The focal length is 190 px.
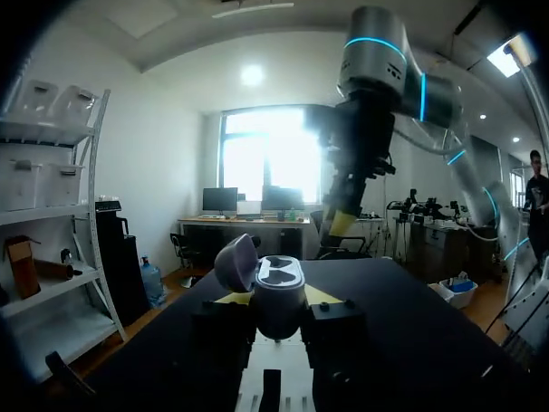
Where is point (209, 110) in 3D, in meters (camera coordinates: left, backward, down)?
(1.077, -2.766, -1.589)

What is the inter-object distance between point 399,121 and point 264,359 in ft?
10.235

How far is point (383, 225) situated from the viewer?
91.65 inches

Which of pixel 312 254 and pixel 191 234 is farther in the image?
pixel 191 234

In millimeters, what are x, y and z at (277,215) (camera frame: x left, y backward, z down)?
(-41, -2480, 129)

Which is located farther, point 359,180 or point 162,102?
point 162,102

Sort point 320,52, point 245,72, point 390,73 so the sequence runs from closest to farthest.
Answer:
point 390,73 → point 320,52 → point 245,72

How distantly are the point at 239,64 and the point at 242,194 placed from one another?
5.961ft

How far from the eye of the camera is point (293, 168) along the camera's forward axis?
108.58 inches

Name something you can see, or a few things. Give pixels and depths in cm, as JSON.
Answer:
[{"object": "earbud case", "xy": [277, 295], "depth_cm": 8.2}]

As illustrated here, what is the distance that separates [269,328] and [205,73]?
2.556 meters

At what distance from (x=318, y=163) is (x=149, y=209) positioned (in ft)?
7.621

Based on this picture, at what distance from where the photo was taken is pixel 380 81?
0.158 meters

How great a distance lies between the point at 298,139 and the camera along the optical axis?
2.727 metres

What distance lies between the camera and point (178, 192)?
92.62 inches

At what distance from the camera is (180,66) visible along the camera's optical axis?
1.570 metres

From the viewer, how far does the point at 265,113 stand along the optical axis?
109.66 inches

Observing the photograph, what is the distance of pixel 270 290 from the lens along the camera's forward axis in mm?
83
